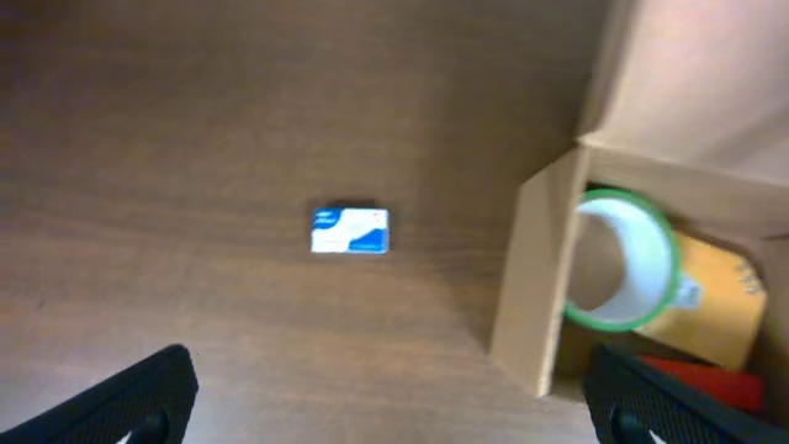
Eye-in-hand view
Q: Give the horizontal offset in the image from the fingertips to the small blue-and-white packet. In m, please.
A: left 0.033 m
Q: How far does the TCP still need to travel forward to reach the level of the small blue-and-white packet (m)?
A: approximately 0.187 m
